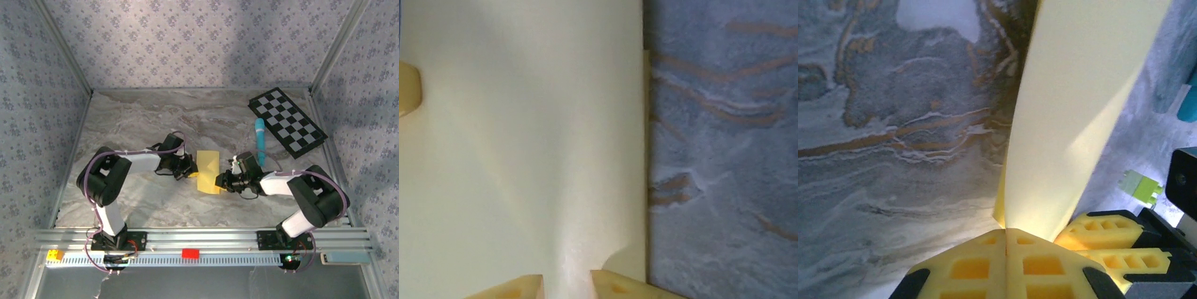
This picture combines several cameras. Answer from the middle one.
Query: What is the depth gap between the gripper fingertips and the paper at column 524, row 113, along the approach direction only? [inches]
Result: It's 1.0 in.
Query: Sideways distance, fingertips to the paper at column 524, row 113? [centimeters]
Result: Roughly 1.1 cm left for the paper at column 524, row 113.
